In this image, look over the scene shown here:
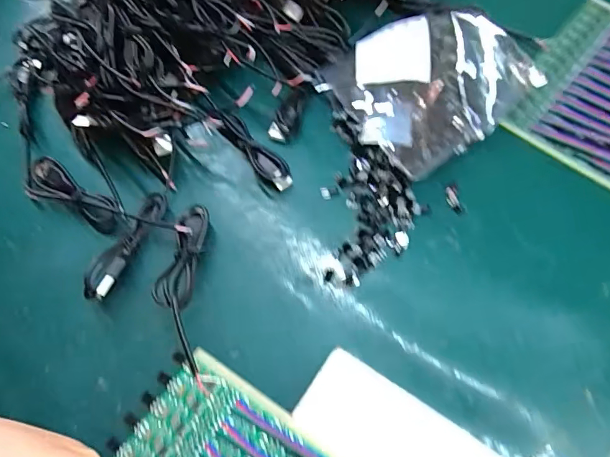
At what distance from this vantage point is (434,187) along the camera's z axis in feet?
1.022

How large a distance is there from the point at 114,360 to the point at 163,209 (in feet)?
0.336

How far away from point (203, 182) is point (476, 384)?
22.6 centimetres

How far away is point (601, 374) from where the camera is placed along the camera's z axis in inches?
9.99

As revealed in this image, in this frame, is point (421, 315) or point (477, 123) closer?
point (421, 315)

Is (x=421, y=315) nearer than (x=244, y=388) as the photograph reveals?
No

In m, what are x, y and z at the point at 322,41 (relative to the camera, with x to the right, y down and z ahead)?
(0.014, -0.151, 0.361)

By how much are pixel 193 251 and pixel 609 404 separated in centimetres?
25.4

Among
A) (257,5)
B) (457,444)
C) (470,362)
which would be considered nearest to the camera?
(457,444)

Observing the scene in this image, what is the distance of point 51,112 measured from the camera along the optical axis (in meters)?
0.341

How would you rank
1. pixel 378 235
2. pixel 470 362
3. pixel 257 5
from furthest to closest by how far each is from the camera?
1. pixel 257 5
2. pixel 378 235
3. pixel 470 362

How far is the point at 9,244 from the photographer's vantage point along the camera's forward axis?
1.028 ft

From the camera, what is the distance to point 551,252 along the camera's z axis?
29.2 cm

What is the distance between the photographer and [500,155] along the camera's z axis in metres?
0.319

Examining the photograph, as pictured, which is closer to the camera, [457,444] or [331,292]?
[457,444]

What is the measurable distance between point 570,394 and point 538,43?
0.269 metres

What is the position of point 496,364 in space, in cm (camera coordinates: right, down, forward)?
(11.1, 7.9, 26.0)

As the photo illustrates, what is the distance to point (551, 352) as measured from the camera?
26.0cm

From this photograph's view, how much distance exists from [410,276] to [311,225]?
74 mm

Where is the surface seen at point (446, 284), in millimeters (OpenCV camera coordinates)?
(89, 35, 283)

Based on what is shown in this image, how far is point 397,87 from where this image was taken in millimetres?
313

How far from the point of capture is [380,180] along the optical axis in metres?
0.314

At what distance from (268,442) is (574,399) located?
17.1cm
